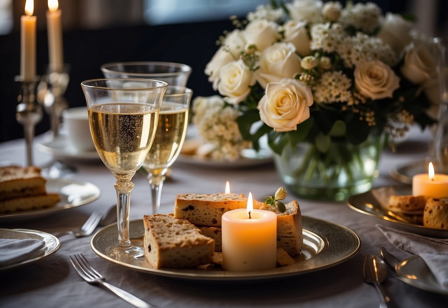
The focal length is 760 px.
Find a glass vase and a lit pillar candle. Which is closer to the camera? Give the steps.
Glass vase: at (329, 168), depth ≈ 113.2 cm
Lit pillar candle: at (249, 238), depth ≈ 79.2 cm
Depths: 79.2 < 113.2
Closer to the camera: lit pillar candle
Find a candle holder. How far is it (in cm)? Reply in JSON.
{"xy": [27, 113], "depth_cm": 121.1}
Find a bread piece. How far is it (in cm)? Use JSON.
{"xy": [207, 207], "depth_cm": 86.4}
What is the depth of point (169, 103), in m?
0.962
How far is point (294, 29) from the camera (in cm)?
105.6
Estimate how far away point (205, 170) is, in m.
1.310
